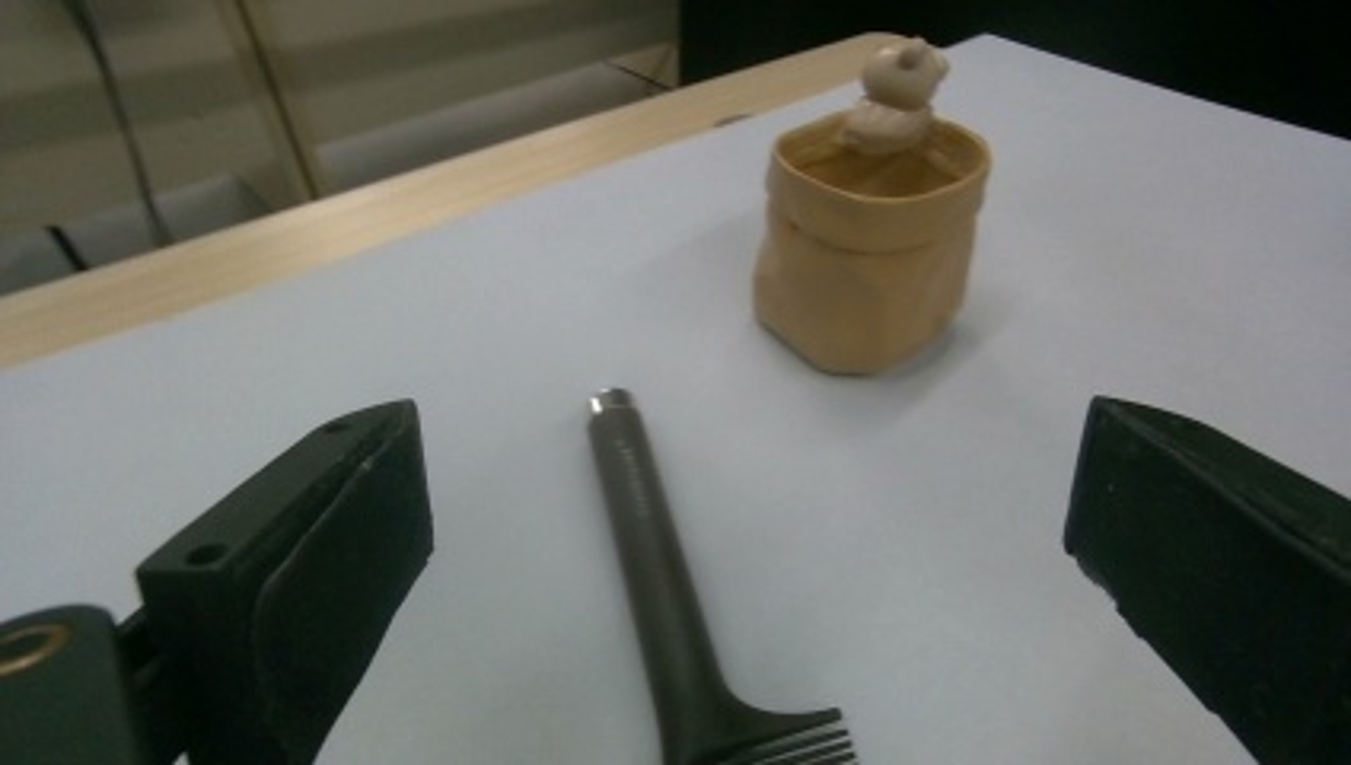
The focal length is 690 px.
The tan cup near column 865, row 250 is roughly 0.072 meters across.
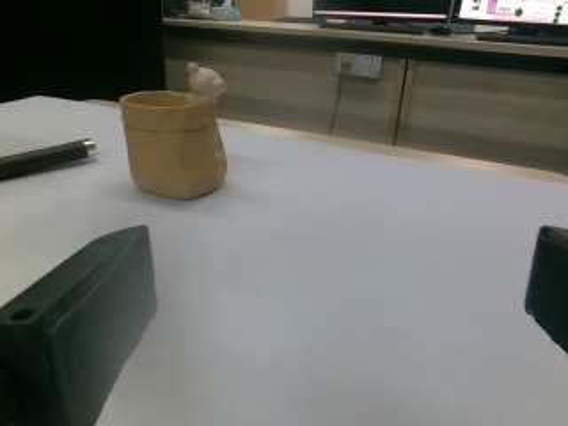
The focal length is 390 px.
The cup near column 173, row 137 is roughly 0.074 meters across.
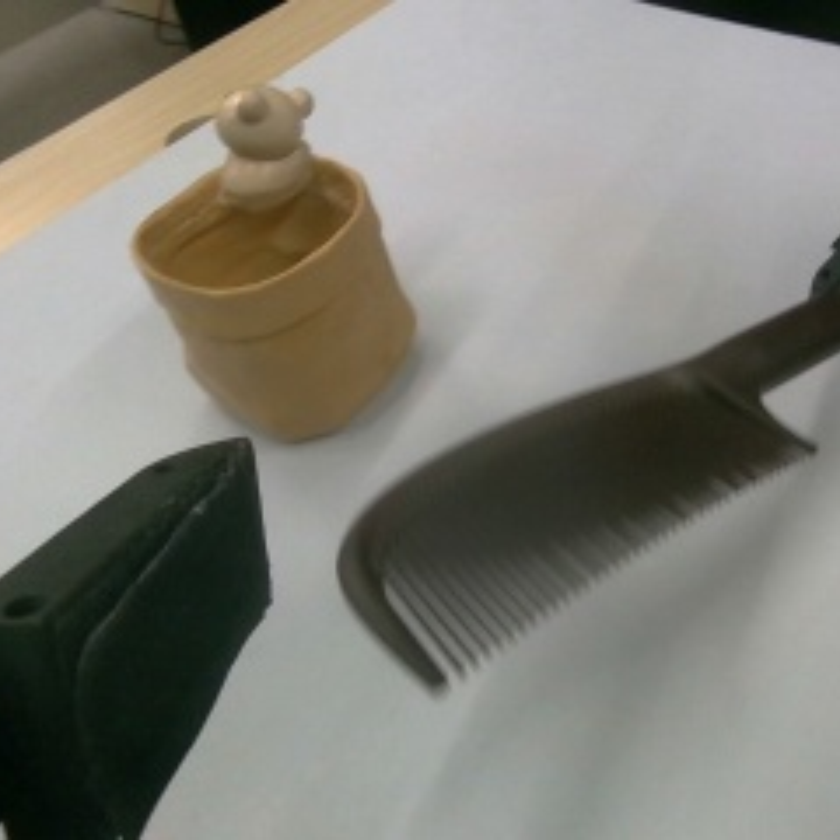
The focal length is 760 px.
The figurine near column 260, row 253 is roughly 0.070 meters across.
